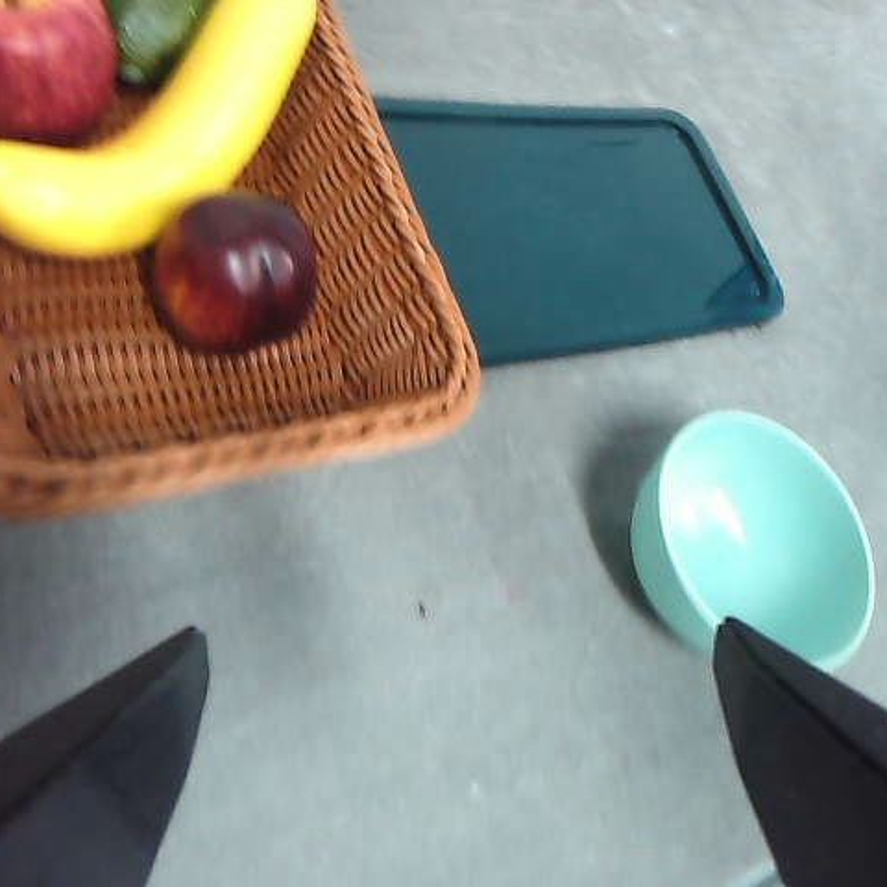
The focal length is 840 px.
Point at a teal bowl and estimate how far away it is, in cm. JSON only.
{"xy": [753, 534], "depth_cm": 44.9}
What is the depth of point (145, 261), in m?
0.356
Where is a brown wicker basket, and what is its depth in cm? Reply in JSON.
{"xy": [211, 418], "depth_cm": 34.5}
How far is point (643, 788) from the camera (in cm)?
36.4
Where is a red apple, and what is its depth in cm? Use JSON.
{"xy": [19, 60], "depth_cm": 29.9}
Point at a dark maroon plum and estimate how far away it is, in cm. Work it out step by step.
Location: (235, 268)
Opposite edges: (146, 272), (316, 272)
Apparent span = 316 − 146 = 170 px
Physical span ≈ 6.6 cm
Distance = focal length × physical span / apparent span = 840 × 6.6 / 170 = 32.6 cm
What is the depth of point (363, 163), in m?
0.368
